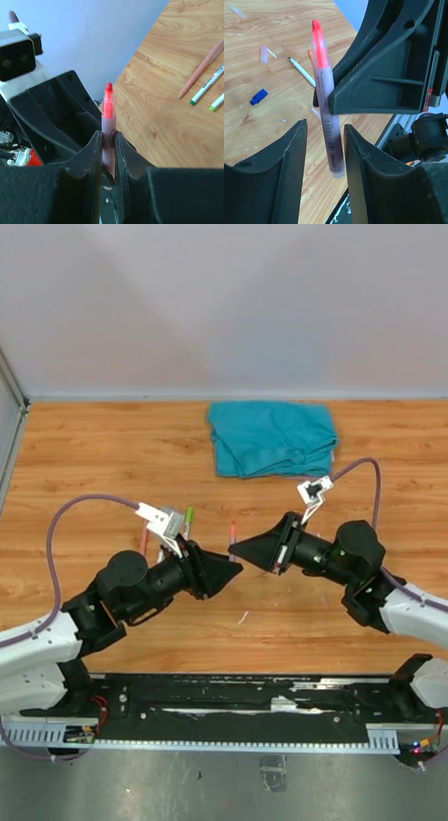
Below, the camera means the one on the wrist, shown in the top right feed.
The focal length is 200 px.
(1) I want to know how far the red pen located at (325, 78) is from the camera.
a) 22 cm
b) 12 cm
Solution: b) 12 cm
